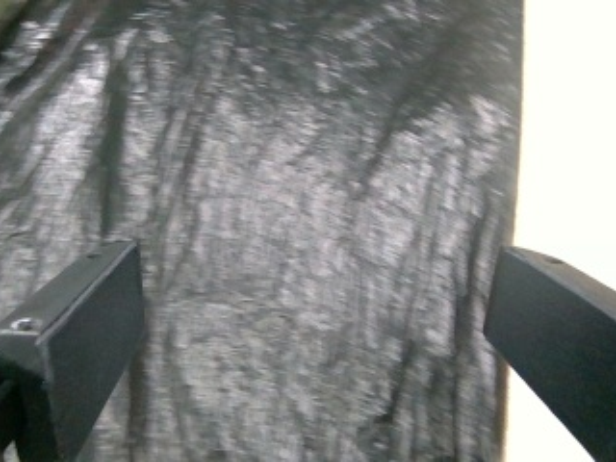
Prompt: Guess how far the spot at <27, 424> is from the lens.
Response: Somewhere near 0.057 m.

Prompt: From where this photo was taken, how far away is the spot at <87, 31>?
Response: It's roughly 0.184 m from the lens.

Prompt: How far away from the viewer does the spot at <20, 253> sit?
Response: Depth: 0.146 m.

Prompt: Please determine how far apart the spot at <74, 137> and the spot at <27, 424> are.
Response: Roughly 0.138 m.

